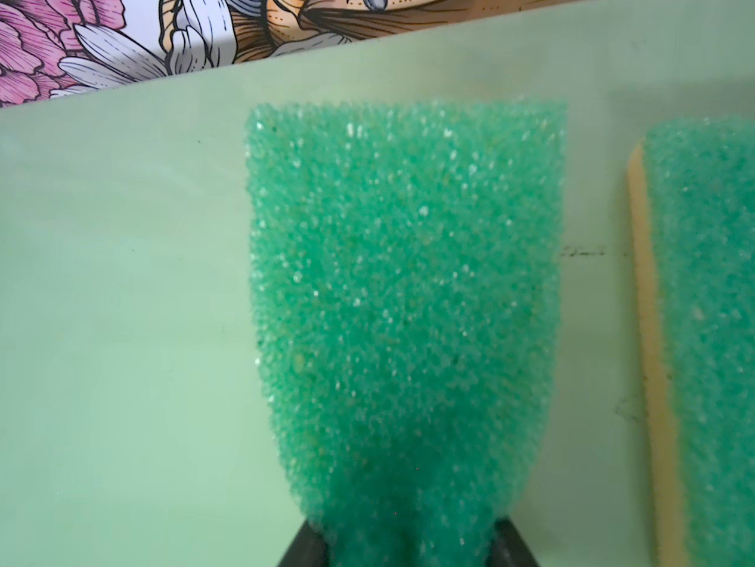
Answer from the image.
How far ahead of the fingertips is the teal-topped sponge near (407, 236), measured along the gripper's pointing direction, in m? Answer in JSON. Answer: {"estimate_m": 0.013}
